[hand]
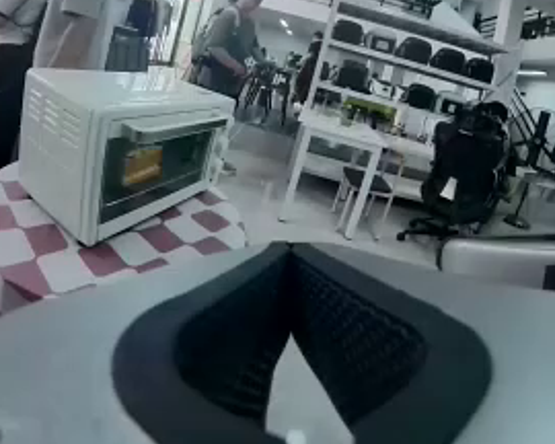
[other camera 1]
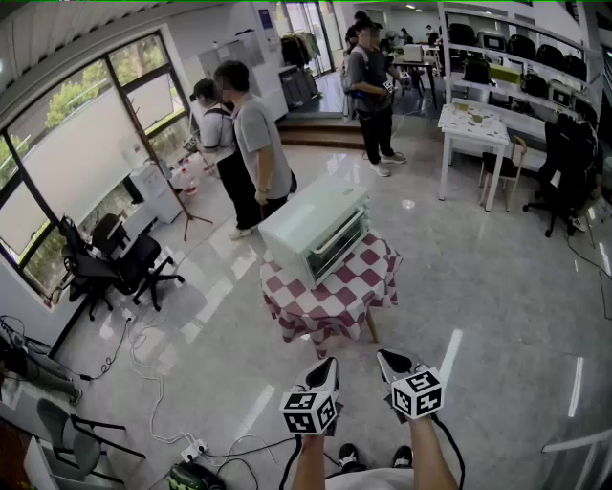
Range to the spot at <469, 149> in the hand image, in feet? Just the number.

6.3

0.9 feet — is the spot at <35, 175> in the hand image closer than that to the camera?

No

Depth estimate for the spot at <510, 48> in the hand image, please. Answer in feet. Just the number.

7.5

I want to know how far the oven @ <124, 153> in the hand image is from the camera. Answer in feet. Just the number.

1.8

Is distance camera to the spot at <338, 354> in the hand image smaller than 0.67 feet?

Yes

